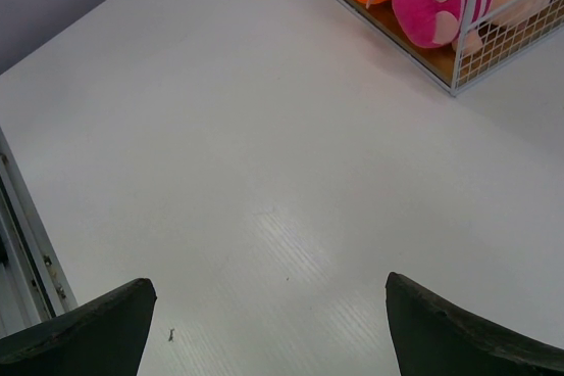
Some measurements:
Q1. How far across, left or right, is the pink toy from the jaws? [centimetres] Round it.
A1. 14 cm right

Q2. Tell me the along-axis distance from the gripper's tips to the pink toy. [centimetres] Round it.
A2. about 31 cm

